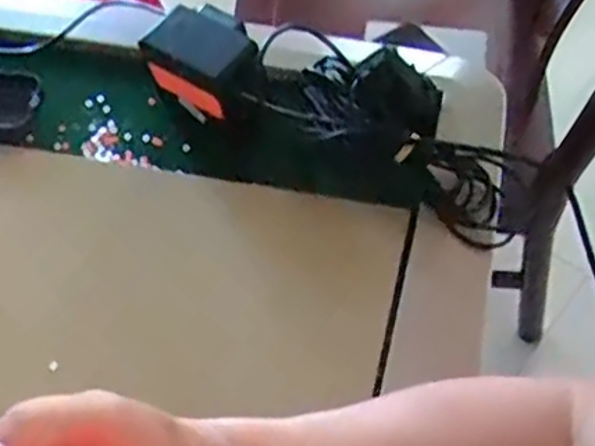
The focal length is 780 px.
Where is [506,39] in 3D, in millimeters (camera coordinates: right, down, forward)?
(340, -299, 1257)

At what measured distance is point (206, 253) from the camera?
1.913ft

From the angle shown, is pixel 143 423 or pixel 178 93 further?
pixel 178 93

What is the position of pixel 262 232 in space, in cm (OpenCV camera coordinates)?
(-2.6, 0.7, 56.9)

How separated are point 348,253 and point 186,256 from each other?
12.0 centimetres

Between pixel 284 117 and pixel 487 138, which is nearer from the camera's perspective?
pixel 284 117

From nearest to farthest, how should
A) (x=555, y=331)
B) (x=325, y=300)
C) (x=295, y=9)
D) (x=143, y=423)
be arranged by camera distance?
(x=143, y=423), (x=325, y=300), (x=295, y=9), (x=555, y=331)

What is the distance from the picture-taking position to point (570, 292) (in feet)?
3.915

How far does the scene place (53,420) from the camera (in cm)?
30.4

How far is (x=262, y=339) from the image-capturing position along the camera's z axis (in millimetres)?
625

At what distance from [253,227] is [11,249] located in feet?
0.551

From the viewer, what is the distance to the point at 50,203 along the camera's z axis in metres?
0.569

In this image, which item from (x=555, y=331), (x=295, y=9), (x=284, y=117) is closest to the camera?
(x=284, y=117)

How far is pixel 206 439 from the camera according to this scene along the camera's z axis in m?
0.362

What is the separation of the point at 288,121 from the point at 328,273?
11.9 centimetres

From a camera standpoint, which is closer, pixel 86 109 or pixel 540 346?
pixel 86 109

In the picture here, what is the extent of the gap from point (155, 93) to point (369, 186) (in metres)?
0.188

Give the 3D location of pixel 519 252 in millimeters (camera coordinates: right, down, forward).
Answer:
(309, 41, 1078)

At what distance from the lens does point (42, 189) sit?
568mm

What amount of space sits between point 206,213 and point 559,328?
0.902 meters

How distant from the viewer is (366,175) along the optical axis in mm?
535

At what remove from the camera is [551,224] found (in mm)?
1008

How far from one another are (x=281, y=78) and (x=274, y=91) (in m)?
0.044
